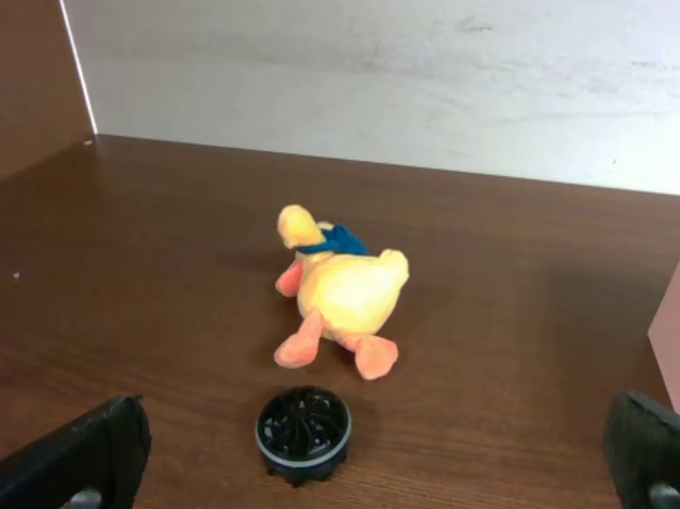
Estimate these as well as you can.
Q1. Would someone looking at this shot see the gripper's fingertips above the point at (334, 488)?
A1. Yes.

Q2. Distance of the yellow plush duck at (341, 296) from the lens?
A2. I'd estimate 32.0cm.

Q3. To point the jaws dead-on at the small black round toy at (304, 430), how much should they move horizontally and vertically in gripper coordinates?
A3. Shift 4.0cm left and 12.8cm down.

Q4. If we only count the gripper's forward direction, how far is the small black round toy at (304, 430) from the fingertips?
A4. About 11.8cm.

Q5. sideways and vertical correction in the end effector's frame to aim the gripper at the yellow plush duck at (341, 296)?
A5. Shift 2.5cm left and 9.6cm down.

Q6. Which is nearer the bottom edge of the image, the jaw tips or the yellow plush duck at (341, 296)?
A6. The jaw tips are closer to the bottom edge than the yellow plush duck at (341, 296).

